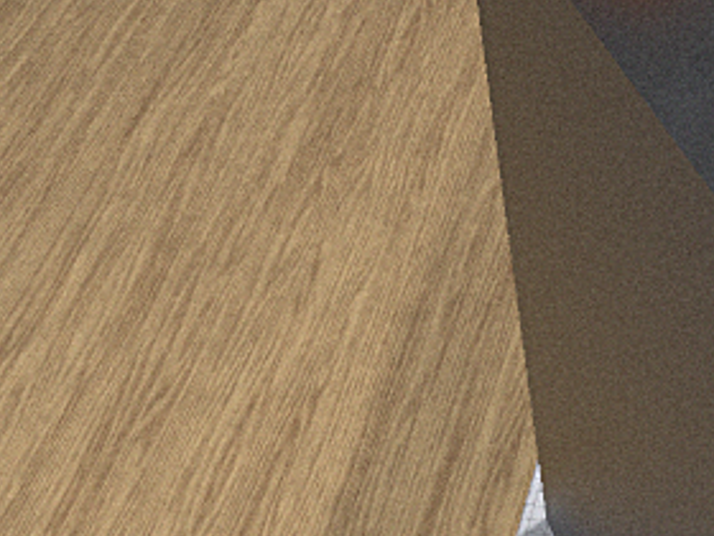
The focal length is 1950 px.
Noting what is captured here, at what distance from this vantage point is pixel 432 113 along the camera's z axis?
9.719 ft

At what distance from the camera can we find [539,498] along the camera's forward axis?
1.28 metres

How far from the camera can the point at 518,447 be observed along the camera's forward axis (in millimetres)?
2374

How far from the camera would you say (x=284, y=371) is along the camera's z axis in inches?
100.52
